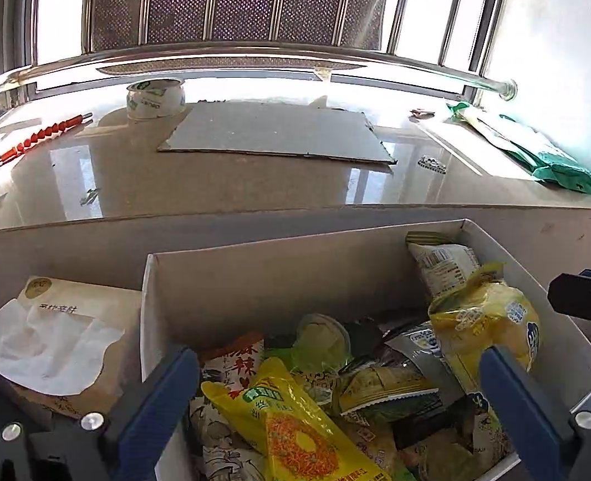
Out of the windowsill seen at (249, 175) and the white cardboard box seen at (292, 276), which one is the farther away?
=> windowsill
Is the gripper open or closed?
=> It is open.
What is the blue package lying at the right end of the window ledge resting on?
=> The package is green, not blue; it's on the ledge.
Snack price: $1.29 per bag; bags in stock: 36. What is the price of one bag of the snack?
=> One bag of the snack costs $1.29.
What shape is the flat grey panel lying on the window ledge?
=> The flat grey panel is roughly rectangular.
Compare the depth of the jelly cup seen at (323, 336) and the yellow pouch seen at (309, 452). Which is farther?
=> jelly cup
